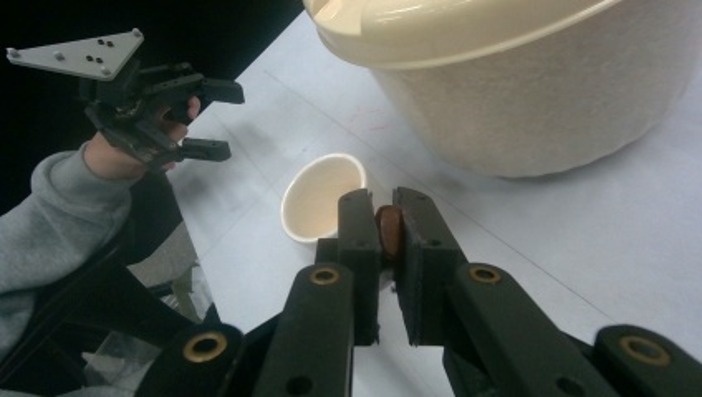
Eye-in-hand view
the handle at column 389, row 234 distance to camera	3.8 inches
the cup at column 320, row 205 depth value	10.2 inches
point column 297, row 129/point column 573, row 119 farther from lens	Point column 297, row 129
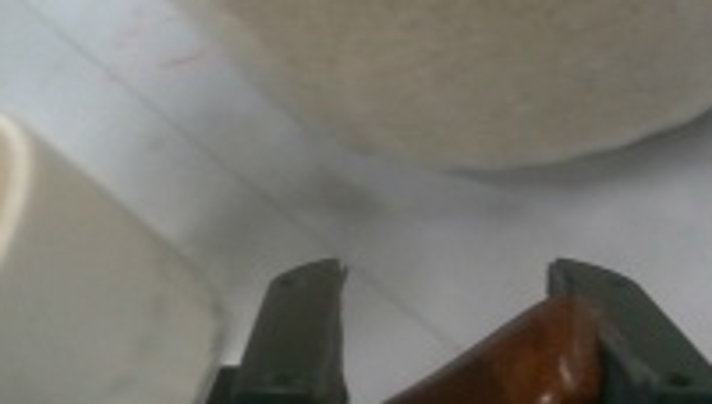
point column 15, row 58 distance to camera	12.6 inches
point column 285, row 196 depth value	8.3 inches
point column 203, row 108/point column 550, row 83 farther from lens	Point column 203, row 108
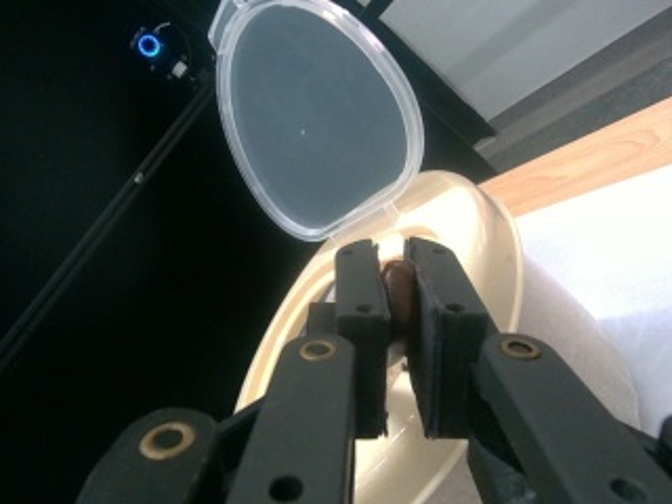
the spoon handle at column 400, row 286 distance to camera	3.8 inches
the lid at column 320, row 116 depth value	9.6 inches
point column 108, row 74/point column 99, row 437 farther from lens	Point column 108, row 74
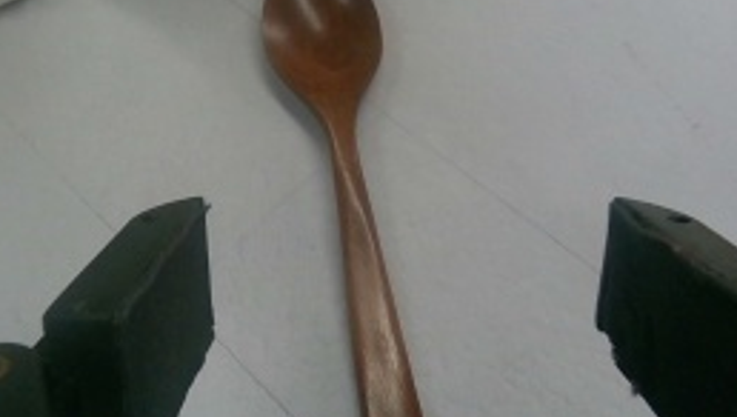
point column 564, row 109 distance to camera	8.7 inches
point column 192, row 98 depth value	8.5 inches
